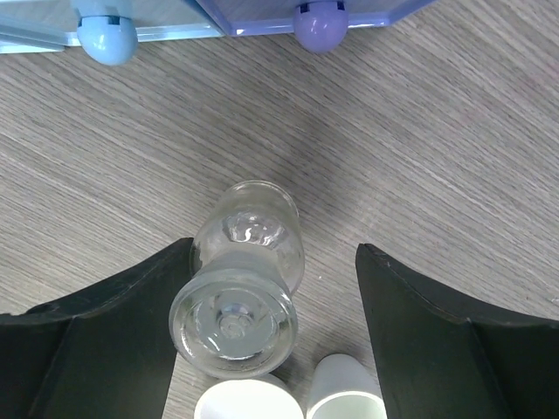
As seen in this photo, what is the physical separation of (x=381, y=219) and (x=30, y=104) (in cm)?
18.5

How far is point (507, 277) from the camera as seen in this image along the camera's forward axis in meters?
0.193

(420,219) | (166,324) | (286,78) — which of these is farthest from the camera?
(420,219)

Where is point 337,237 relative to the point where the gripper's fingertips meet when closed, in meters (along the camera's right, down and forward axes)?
(0.034, -0.002, 0.037)

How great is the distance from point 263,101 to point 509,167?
0.422ft

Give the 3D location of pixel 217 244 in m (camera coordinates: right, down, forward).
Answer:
(-0.022, 0.013, 0.122)

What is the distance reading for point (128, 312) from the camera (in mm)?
85

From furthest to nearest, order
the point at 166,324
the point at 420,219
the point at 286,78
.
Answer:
1. the point at 420,219
2. the point at 286,78
3. the point at 166,324

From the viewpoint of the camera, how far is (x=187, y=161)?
0.567 feet

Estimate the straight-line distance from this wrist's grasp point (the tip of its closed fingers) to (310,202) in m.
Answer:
0.041

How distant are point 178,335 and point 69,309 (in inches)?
1.25

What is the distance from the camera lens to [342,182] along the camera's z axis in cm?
17.6

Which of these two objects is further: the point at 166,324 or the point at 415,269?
the point at 415,269

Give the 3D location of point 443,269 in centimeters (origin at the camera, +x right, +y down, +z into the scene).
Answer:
(9.2, 3.4, 19.2)

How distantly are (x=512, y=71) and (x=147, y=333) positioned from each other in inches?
7.34

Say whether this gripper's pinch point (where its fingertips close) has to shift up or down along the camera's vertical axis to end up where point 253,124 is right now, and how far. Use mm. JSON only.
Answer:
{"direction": "up", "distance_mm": 59}

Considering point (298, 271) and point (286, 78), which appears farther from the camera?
point (286, 78)

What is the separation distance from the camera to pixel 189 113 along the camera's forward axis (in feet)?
0.541

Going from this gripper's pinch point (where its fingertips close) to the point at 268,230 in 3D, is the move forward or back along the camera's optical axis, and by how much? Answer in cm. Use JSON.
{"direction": "back", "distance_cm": 2.6}

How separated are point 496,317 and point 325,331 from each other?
149 mm

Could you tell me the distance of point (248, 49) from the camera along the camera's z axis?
0.155 metres

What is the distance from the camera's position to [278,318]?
95 millimetres

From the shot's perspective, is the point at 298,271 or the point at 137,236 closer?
the point at 298,271

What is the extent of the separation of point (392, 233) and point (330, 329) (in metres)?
0.070

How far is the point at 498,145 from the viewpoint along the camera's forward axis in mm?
169

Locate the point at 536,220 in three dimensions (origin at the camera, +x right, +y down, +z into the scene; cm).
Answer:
(13.8, 0.6, 18.2)

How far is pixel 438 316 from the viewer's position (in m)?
0.072
